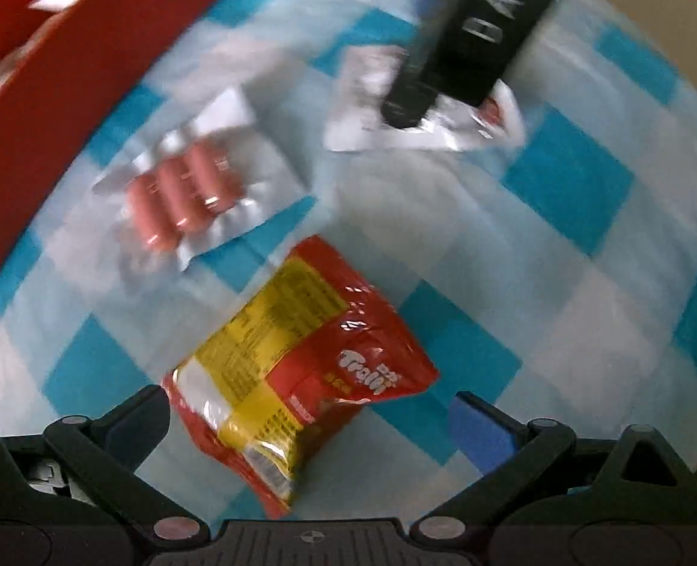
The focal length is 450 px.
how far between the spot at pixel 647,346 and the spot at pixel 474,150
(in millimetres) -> 118 mm
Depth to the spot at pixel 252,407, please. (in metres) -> 0.153 m
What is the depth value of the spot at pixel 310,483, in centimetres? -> 17.1 cm
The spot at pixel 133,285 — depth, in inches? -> 7.4 in
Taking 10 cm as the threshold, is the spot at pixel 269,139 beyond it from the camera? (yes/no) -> yes
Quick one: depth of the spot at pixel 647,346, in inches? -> 6.6 in
